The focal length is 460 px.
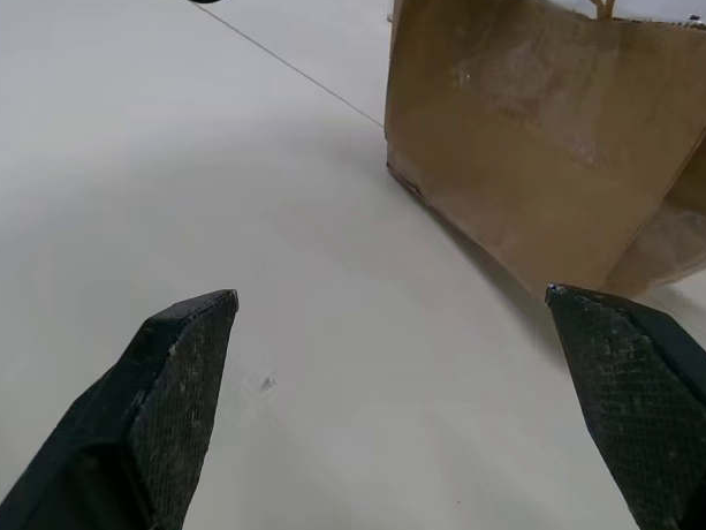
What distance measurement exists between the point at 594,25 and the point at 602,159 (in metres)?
0.06

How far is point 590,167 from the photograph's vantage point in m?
0.22

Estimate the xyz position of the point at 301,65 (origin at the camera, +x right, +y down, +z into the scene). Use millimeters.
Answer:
(-52, -201, 455)

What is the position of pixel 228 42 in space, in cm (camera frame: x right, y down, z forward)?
(-12.9, -23.1, 46.6)

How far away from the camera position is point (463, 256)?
295mm

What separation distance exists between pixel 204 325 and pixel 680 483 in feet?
0.25

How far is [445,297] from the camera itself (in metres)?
0.27

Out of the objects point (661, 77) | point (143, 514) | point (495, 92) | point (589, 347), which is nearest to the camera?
point (143, 514)

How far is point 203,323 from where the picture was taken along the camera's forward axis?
83mm

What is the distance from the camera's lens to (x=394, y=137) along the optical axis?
0.33 meters

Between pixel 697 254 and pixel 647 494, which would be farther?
pixel 697 254

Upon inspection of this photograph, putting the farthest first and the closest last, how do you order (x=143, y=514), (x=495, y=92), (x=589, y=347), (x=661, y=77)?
1. (x=495, y=92)
2. (x=661, y=77)
3. (x=589, y=347)
4. (x=143, y=514)

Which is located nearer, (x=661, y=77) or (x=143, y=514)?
(x=143, y=514)

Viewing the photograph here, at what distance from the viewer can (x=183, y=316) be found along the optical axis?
0.08 meters

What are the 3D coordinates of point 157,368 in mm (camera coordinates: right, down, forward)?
(-28, 15, 66)

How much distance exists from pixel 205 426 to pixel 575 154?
0.692 feet

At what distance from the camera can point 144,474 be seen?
2.38 inches

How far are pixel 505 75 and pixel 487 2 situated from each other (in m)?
0.04

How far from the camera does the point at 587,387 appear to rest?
0.09 m

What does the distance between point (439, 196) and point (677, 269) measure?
0.472ft

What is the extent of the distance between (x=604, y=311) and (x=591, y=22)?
0.18 metres

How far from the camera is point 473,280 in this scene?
281 millimetres

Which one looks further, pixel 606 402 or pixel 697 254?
pixel 697 254
